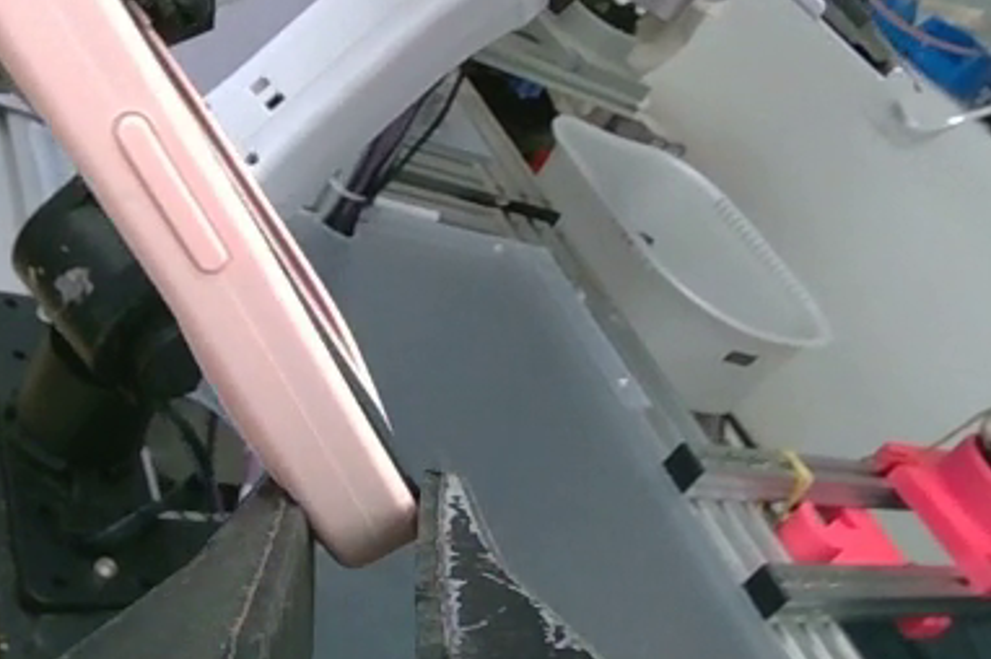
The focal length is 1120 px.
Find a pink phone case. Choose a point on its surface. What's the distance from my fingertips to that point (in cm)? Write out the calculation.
Where the fingertips would meet: at (361, 494), depth ≈ 14.8 cm
Pink phone case: at (71, 42), depth ≈ 11.1 cm
Ahead = object depth − fingertip depth = 11.1 − 14.8 = -3.7 cm
Right of the fingertips ≈ -2.7 cm
Down from the fingertips ≈ -5.1 cm
Distance = √(ahead² + right² + down²) = √((-3.7)² + (-2.7)² + (-5.1)²) = 6.9 cm
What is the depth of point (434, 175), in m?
1.03
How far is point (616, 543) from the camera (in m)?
0.73
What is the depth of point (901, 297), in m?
2.39
